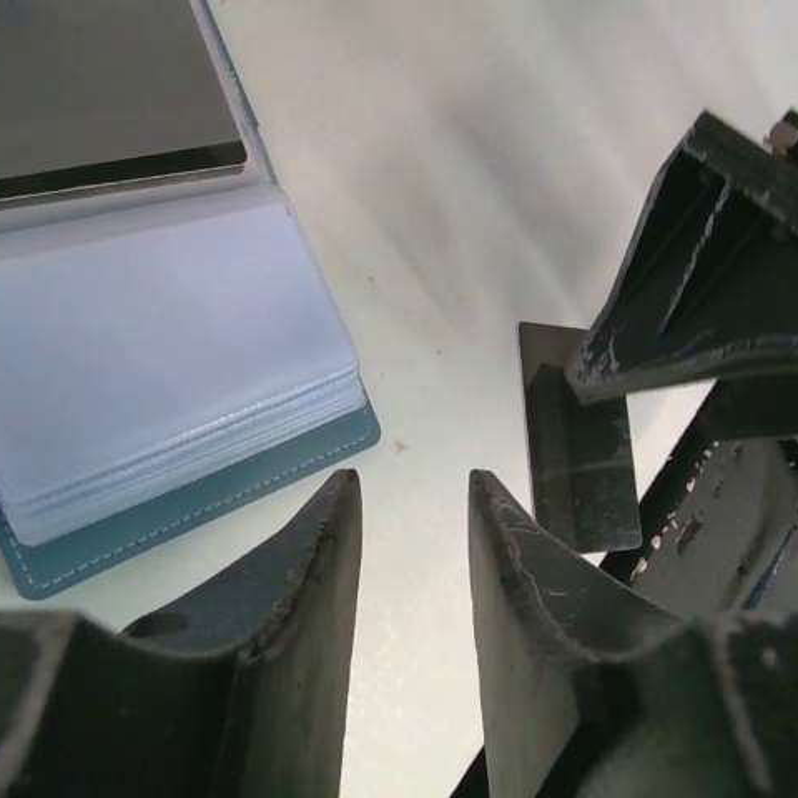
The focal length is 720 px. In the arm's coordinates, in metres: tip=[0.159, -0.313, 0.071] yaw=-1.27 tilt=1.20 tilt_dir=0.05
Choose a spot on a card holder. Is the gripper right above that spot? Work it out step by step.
Card holder: at (326, 431)
Where the gripper would land: (291, 511)
Error right in the picture ≈ 0.007 m
Error up in the picture ≈ 0.022 m
Picture right, in the arm's axes = (cos(yaw), sin(yaw)) = (cos(-1.27), sin(-1.27)) = (0.296, -0.955)
Picture up, in the arm's axes = (-sin(yaw), cos(yaw)) = (0.955, 0.296)
Move = error right × picture right + error up × picture up = 0.007 × (0.296, -0.955) + 0.022 × (0.955, 0.296) = (0.023, 0.000) m
Target = tip + move = (0.159, -0.313) + (0.023, 0.000) = (0.182, -0.313) m
Distance to move = √(0.023² + 0.000²) = 0.023 m
Lined up (within 0.02 m)? 0.023 ≥ 0.02, so no
